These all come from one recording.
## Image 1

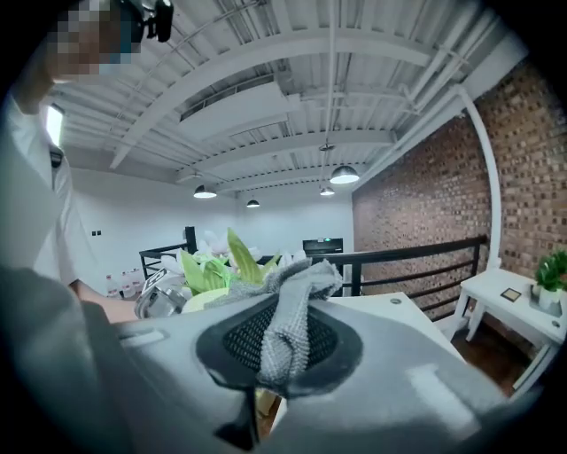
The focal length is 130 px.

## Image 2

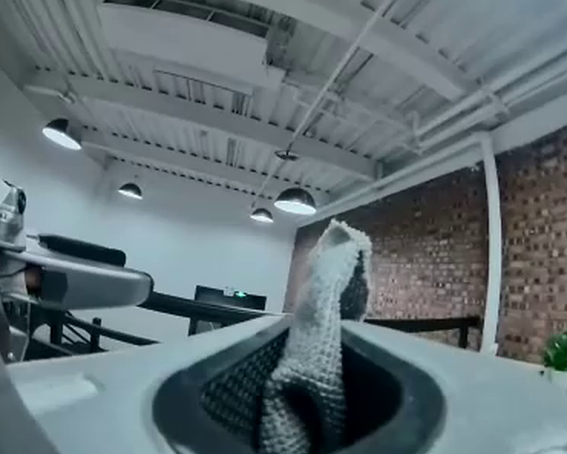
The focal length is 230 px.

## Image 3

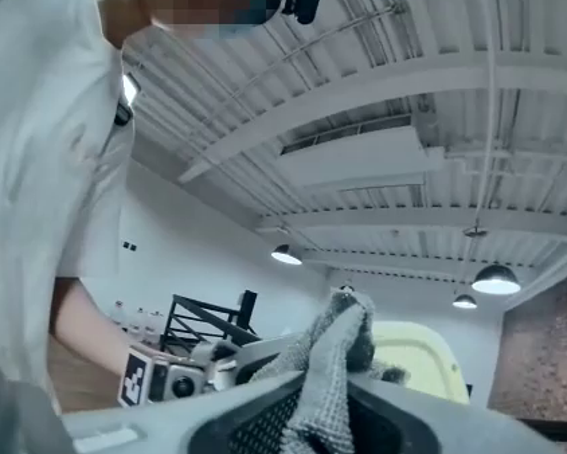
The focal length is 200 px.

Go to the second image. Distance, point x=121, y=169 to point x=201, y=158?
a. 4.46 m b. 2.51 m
b. 2.51 m
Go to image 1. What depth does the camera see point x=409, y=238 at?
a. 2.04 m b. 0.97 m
a. 2.04 m
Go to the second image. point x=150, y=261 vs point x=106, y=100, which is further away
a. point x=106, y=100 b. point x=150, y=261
b. point x=150, y=261
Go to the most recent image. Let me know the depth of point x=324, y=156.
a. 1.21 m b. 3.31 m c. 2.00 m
c. 2.00 m
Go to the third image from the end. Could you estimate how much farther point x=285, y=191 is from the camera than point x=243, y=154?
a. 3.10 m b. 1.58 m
a. 3.10 m
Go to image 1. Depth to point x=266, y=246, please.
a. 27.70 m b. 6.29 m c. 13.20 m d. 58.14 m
b. 6.29 m
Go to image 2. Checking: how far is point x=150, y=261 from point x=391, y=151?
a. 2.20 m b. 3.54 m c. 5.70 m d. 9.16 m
c. 5.70 m
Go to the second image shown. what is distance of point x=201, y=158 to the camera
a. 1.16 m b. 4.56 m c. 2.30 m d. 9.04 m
b. 4.56 m
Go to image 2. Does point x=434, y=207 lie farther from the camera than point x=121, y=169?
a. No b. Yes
a. No
